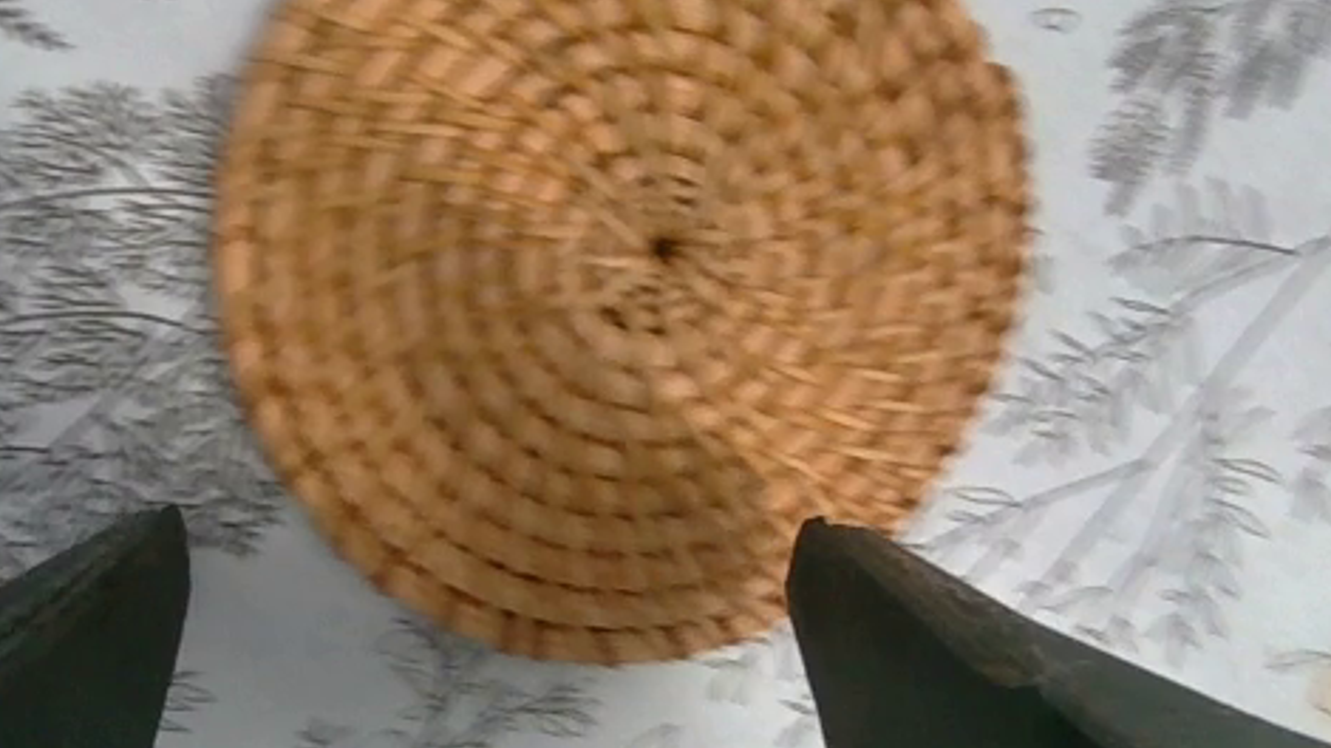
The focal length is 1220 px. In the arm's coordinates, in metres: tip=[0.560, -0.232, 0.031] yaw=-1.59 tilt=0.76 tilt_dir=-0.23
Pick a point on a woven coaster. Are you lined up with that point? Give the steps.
Woven coaster: pixel (621, 177)
Where the gripper would land if lowered vertically: (477, 537)
Error right in the picture ≈ 0.018 m
Error up in the picture ≈ 0.045 m
Picture right, in the arm's axes = (cos(yaw), sin(yaw)) = (cos(-1.59), sin(-1.59)) = (-0.019, -1.000)
Picture up, in the arm's axes = (-sin(yaw), cos(yaw)) = (1.000, -0.019)
Move = error right × picture right + error up × picture up = 0.018 × (-0.019, -1.000) + 0.045 × (1.000, -0.019) = (0.045, -0.019) m
New position = tip + move = (0.560, -0.232) + (0.045, -0.019) = (0.605, -0.251) m
Length of the move = √(0.045² + (-0.019)²) = 0.049 m
Lined up (within 0.02 m)? 0.049 ≥ 0.02, so no
